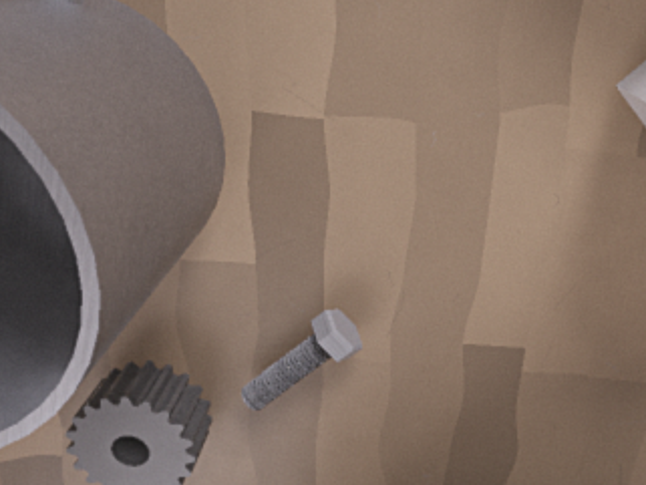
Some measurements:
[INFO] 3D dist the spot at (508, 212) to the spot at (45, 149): 14 cm.
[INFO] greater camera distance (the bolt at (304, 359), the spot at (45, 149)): The bolt at (304, 359).
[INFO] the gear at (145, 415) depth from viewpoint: 22 cm.
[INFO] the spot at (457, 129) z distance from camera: 20 cm.
